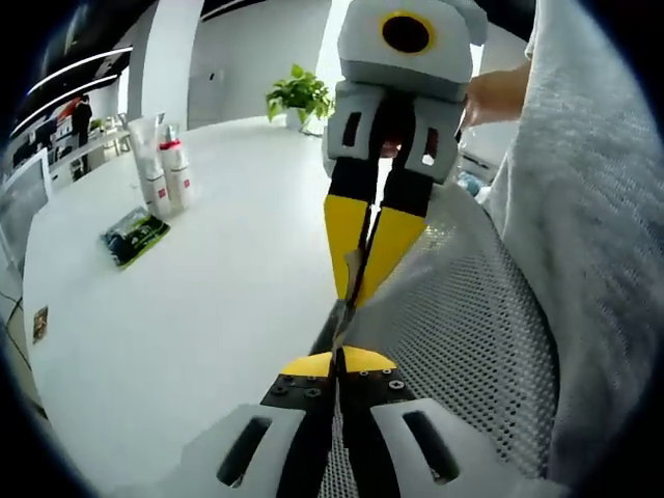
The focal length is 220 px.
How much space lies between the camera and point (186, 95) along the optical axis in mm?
1803

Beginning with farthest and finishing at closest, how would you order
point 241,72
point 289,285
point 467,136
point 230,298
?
1. point 241,72
2. point 467,136
3. point 289,285
4. point 230,298

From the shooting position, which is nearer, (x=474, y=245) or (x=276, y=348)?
(x=474, y=245)

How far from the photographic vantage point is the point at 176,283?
21.7 centimetres

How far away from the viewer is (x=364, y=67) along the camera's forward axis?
0.09 m

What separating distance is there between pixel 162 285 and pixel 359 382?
0.26 metres

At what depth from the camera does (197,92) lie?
2183 millimetres

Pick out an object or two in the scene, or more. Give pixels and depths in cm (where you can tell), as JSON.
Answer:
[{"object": "skincare bottles", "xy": [177, 181], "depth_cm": 29.0}, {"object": "white table", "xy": [206, 301], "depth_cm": 21.2}, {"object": "grey sleeve", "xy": [602, 208]}]

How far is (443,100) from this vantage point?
0.10 m

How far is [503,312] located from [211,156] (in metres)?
0.77

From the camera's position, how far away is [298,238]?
12.89 inches

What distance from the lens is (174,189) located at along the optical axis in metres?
0.29

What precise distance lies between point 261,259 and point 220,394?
178 millimetres

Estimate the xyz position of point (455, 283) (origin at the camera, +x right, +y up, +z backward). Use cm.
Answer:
(9.6, -2.8, -15.7)

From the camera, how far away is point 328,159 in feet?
0.36

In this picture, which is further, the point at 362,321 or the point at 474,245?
the point at 362,321

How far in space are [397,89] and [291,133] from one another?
101.5 centimetres

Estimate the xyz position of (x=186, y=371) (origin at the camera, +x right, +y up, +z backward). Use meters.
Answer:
(-0.141, -0.115, -0.146)
